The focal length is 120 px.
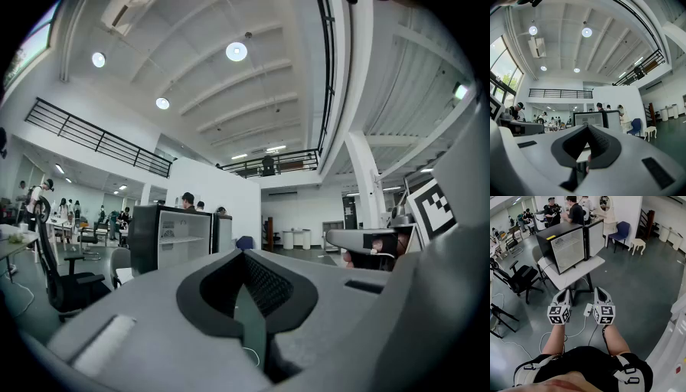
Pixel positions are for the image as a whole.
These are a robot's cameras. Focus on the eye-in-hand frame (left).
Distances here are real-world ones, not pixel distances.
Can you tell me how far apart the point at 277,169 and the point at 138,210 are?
4.115 m

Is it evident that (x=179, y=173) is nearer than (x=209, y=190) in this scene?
No

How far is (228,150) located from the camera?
697.9cm

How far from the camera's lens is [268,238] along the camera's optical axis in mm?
3654

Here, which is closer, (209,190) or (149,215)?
(149,215)

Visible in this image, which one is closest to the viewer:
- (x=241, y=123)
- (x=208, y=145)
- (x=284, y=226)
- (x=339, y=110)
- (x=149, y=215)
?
(x=149, y=215)

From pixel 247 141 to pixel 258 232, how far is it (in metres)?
5.446

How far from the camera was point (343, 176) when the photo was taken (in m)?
3.245

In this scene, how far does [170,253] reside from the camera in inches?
25.54

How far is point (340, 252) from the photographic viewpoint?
10.928 ft

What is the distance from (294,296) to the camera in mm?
44

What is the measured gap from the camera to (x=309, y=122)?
3740 millimetres

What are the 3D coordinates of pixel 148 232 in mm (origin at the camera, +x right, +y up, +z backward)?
(-449, -186, -435)

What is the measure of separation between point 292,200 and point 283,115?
12.783ft

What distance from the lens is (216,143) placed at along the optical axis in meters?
6.309

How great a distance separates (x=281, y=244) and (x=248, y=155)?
5.200 metres

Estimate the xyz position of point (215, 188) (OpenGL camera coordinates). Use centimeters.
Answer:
(-81.0, 15.4, -311.7)

